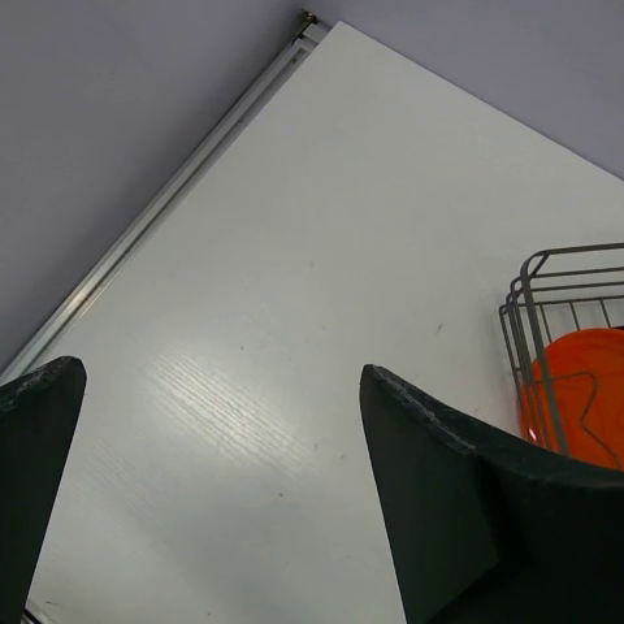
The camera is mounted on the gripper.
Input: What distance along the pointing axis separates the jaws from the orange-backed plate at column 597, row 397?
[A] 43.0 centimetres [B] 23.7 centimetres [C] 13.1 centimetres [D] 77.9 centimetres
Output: C
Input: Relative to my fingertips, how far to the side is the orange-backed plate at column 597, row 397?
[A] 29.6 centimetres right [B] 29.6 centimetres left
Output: A
